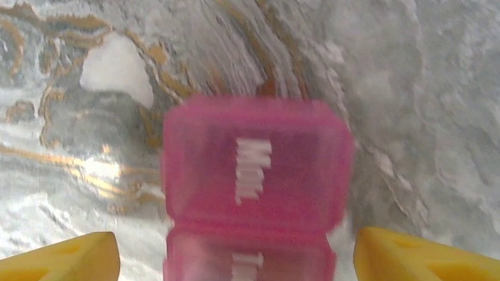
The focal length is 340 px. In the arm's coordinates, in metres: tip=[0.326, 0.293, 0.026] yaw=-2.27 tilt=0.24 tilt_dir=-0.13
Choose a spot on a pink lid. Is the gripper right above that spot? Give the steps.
Pink lid: at (230, 277)
Spot straight below the gripper: (236, 245)
Offset right in the image: about 0.000 m
Offset up in the image: about 0.001 m
Image right, in the arm's axes = (cos(yaw), sin(yaw)) = (cos(-2.27), sin(-2.27)) = (-0.644, -0.765)
Image up, in the arm's axes = (-sin(yaw), cos(yaw)) = (0.765, -0.644)
Move = offset right * image right + offset up * image up = 0.000 * (-0.644, -0.765) + 0.001 * (0.765, -0.644) = (0.001, -0.001) m
Target = tip + move = (0.326, 0.293) + (0.001, -0.001) = (0.327, 0.292) m
Distance to move = sqrt(0.001^2 + (-0.001)^2) = 0.001 m
Lined up (within 0.02 m)? 0.001 < 0.02, so yes
